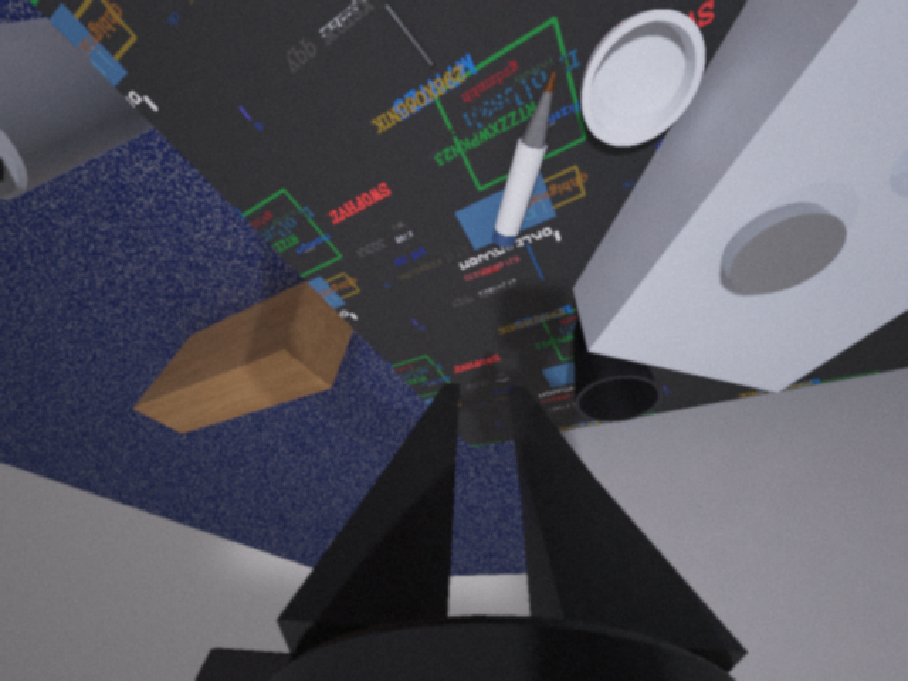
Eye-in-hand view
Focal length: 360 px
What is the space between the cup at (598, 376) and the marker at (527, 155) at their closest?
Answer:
11 centimeters
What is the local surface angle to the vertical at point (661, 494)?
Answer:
0°
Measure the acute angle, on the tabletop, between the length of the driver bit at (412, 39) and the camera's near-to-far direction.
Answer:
46°
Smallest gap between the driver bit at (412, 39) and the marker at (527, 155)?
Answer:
6 centimeters
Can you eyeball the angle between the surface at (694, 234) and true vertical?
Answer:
90°
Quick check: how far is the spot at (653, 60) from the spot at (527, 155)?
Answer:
8 centimeters
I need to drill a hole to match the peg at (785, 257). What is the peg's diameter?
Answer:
5 centimeters
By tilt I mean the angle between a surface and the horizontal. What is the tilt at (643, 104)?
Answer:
0°
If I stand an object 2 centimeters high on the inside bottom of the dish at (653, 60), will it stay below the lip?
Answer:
nope
